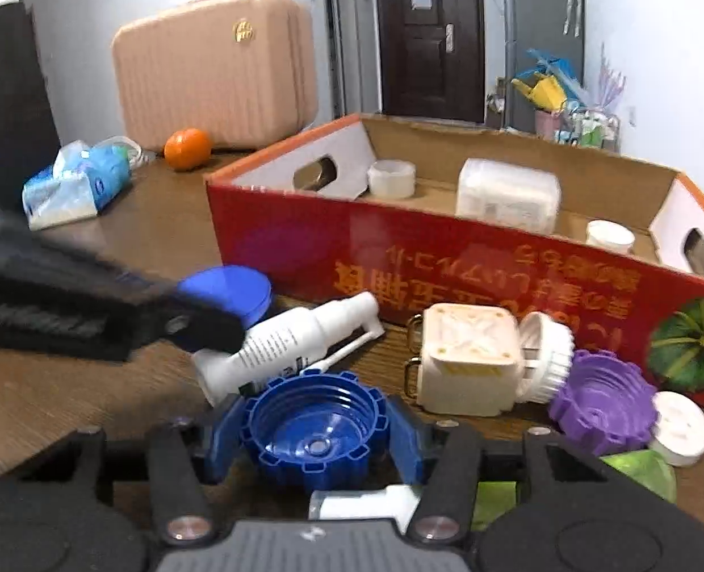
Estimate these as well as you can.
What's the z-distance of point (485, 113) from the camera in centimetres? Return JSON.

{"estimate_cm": 404.4}

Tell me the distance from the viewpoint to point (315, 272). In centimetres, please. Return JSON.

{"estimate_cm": 22.9}

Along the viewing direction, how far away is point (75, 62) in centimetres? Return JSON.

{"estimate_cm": 280.5}

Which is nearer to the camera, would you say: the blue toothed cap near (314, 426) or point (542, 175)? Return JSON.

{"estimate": "blue toothed cap near (314, 426)"}

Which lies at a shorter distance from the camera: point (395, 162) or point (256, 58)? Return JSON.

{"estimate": "point (395, 162)"}

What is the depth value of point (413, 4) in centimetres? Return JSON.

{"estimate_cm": 377.0}

